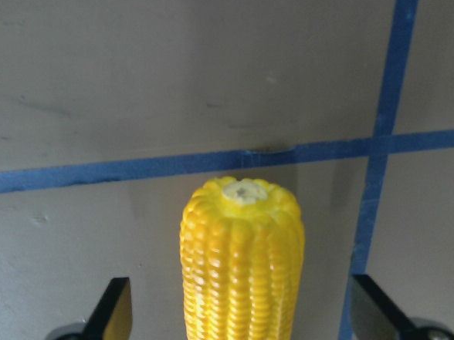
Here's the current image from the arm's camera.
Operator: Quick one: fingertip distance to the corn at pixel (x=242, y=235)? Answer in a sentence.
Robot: Measured from the fingertips, the corn at pixel (x=242, y=235) is 4.5 cm away.
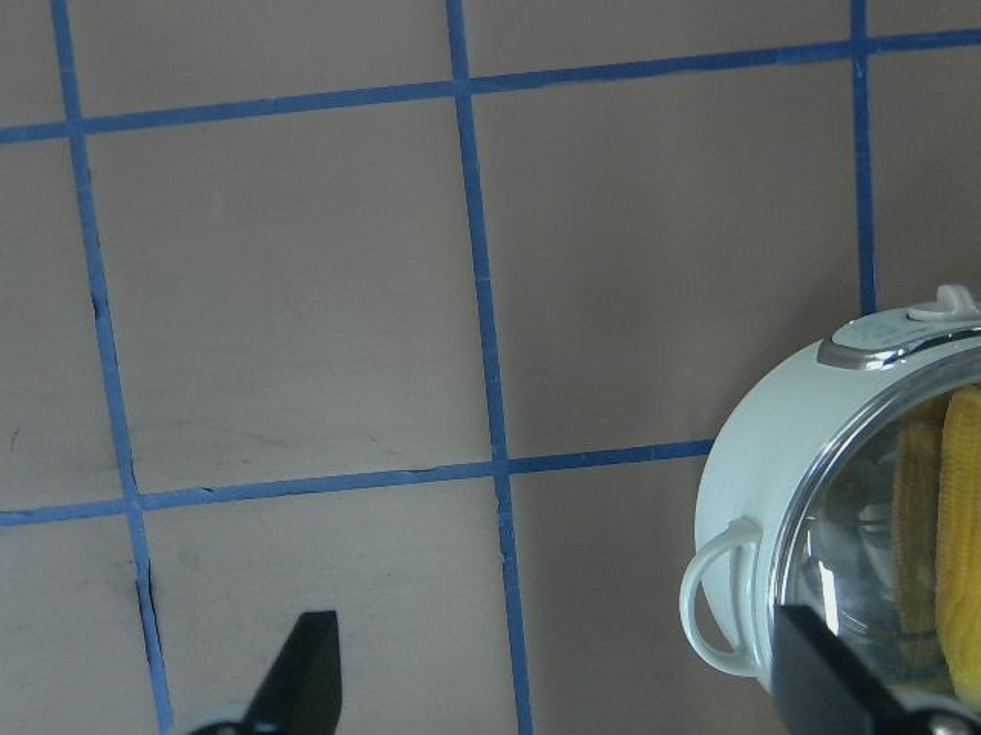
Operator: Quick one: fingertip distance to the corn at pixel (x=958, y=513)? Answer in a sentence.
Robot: Measured from the fingertips, the corn at pixel (x=958, y=513) is 32.4 cm away.
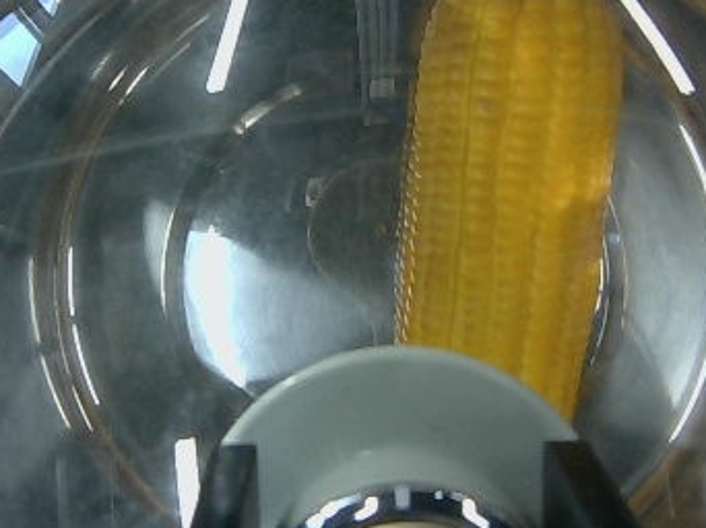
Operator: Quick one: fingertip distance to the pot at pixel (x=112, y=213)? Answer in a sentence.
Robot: Measured from the fingertips, the pot at pixel (x=112, y=213) is 12.9 cm away.
